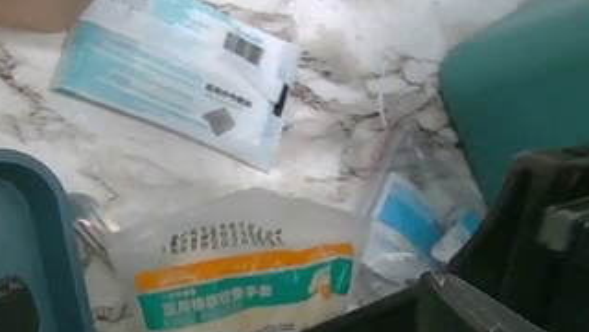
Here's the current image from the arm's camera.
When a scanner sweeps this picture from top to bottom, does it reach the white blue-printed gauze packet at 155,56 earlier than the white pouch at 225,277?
yes
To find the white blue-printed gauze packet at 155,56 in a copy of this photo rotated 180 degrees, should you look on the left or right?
right
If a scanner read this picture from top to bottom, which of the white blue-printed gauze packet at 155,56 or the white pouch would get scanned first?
the white blue-printed gauze packet
